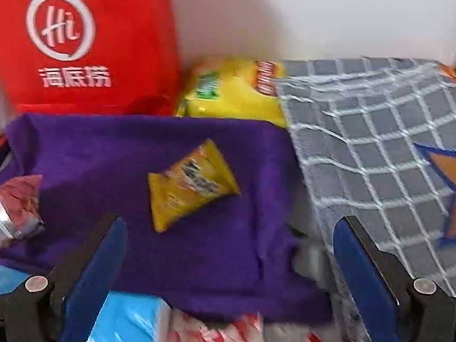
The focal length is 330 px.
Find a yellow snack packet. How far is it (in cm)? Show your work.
Location: (193, 183)
Edge pixels: (175, 164), (198, 210)
Span in pixels = √((198 − 175)² + (210 − 164)²) = 51 px
True span ≈ 4.7 cm
Distance from the camera = focal length × true span / span in pixels = 330 × 4.7 / 51 = 30.4 cm
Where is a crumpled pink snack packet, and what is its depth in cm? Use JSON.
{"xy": [14, 212], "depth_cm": 24.2}
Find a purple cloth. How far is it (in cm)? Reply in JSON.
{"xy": [119, 165], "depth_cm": 34.8}
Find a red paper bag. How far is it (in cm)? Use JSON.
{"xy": [77, 7], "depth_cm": 28.0}
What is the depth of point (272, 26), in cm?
42.6
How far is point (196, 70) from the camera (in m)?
0.416
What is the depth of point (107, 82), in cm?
34.0
